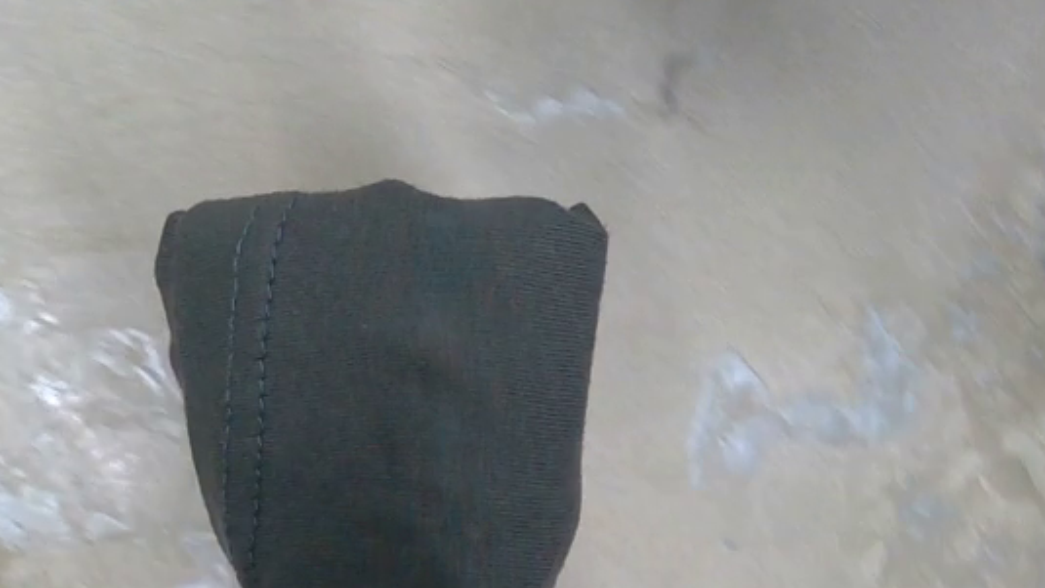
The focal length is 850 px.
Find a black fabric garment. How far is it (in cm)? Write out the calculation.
Pixel: (379, 309)
Edges: (210, 510), (568, 548)
Span in the image = sqrt((568 - 210)^2 + (548 - 510)^2) = 360 px
Real span: about 4.6 cm
Distance = focal length * real span / span in the image = 850 * 4.6 / 360 = 10.9 cm
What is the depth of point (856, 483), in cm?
21.0
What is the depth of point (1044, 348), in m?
0.206
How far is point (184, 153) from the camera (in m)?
0.172
